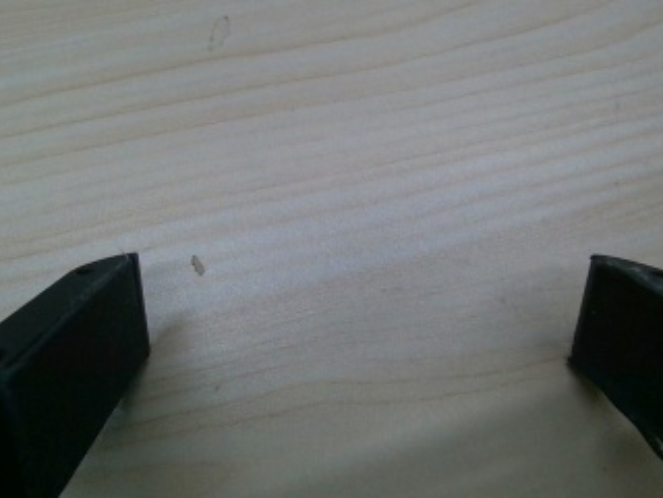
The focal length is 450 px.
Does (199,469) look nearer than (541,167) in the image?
Yes

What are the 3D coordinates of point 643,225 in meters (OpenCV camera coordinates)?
(0.078, -0.006, 0.114)

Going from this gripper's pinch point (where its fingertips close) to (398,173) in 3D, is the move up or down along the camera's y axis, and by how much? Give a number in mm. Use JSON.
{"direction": "up", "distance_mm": 27}

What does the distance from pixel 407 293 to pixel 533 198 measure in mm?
43

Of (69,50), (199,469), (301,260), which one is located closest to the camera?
(199,469)

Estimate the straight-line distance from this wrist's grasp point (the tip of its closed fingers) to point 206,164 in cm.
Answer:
5.1

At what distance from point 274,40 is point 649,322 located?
125 millimetres

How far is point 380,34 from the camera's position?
143 mm

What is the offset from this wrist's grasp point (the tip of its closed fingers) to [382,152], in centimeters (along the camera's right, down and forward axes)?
(0.7, -3.4, 0.8)

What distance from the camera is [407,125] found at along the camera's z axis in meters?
0.126

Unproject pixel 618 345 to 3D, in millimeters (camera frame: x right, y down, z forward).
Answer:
(49, 17, 78)

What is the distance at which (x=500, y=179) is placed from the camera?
4.67 inches

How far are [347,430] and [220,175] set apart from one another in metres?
0.071

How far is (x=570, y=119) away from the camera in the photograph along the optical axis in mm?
128

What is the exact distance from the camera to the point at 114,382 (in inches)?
2.97

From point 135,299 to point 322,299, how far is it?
4.1cm

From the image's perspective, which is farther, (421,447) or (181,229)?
(181,229)

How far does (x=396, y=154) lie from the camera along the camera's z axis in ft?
0.400

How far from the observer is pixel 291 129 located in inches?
4.94

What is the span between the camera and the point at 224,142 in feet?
0.406

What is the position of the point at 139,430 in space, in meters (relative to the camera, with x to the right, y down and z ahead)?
(-0.040, 0.037, 0.091)

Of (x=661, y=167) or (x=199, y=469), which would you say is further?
(x=661, y=167)

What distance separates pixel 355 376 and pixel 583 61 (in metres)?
0.119

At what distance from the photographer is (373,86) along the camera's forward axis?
133mm

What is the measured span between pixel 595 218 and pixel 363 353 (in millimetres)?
69

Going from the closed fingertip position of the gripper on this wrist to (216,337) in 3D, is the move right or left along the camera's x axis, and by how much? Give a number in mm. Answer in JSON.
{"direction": "left", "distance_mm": 32}

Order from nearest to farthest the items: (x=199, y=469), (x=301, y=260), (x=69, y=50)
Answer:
1. (x=199, y=469)
2. (x=301, y=260)
3. (x=69, y=50)
